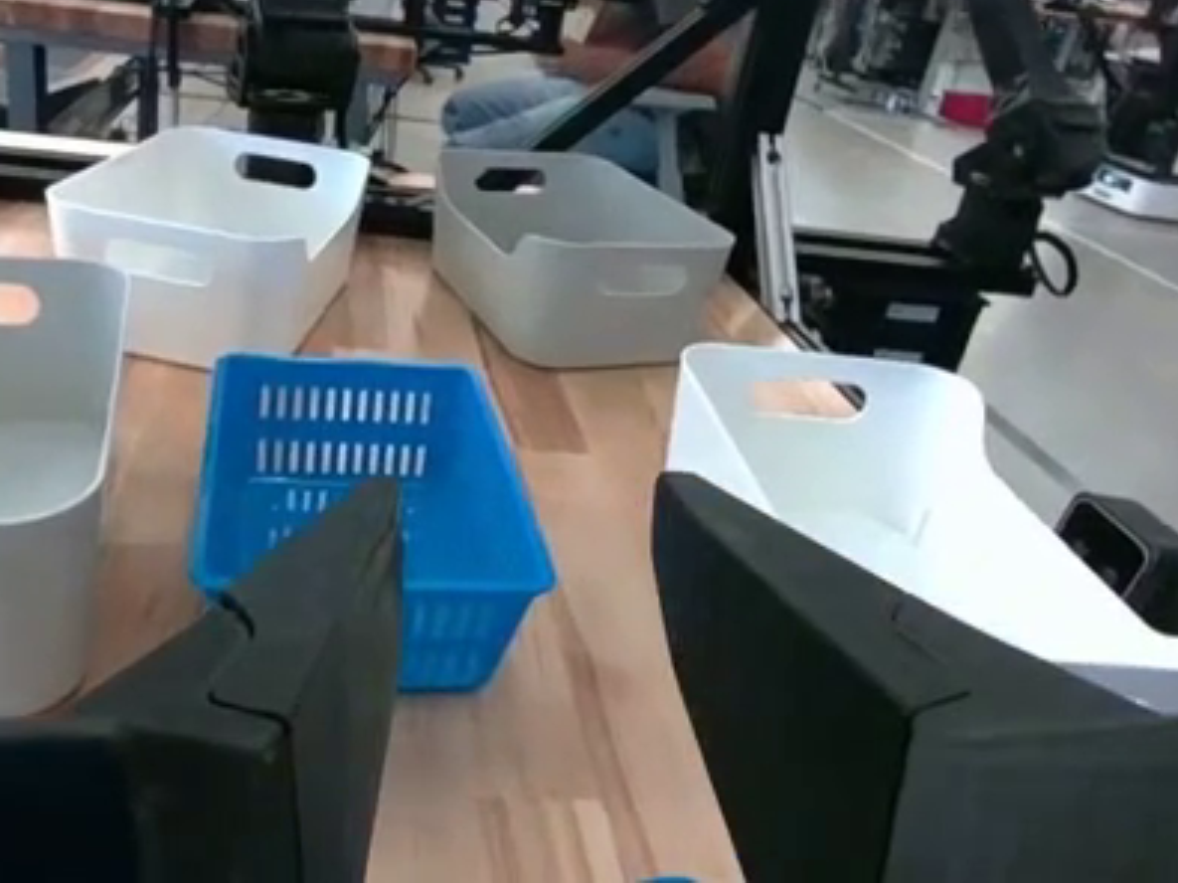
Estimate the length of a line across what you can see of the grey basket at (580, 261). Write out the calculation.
Physical size ≈ 19.7 cm
Edge pixels: (433, 254), (722, 266)
Apparent size = sqrt((722 - 433)^2 + (266 - 254)^2) = 289 px
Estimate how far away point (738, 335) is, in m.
0.668
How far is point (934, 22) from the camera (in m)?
4.004
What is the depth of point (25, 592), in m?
0.278
